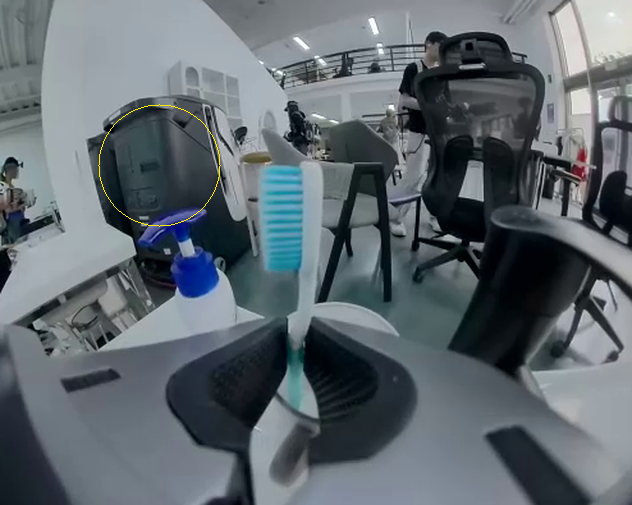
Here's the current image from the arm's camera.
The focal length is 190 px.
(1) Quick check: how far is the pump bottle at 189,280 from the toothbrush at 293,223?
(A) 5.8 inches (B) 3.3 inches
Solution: (B) 3.3 inches
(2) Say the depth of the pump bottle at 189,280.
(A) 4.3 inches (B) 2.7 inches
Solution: (A) 4.3 inches
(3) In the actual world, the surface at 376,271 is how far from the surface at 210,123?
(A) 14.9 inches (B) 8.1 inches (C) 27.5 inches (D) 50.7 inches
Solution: (D) 50.7 inches
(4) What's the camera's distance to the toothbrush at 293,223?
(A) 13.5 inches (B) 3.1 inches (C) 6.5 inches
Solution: (B) 3.1 inches
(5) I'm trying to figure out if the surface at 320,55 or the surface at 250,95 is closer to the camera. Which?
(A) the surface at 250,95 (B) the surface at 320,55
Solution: (A) the surface at 250,95
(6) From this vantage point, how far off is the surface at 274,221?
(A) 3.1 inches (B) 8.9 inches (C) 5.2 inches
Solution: (A) 3.1 inches
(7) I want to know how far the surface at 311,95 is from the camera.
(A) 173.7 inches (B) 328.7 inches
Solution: (A) 173.7 inches
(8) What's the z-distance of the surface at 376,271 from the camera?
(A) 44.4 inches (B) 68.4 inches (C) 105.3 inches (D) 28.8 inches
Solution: (A) 44.4 inches
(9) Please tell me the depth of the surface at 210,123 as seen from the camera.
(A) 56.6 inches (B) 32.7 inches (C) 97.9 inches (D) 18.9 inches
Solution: (B) 32.7 inches
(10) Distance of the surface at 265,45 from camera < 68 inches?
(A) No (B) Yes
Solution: (A) No
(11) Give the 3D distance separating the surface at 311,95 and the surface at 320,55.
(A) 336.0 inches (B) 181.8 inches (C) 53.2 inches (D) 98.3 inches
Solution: (C) 53.2 inches
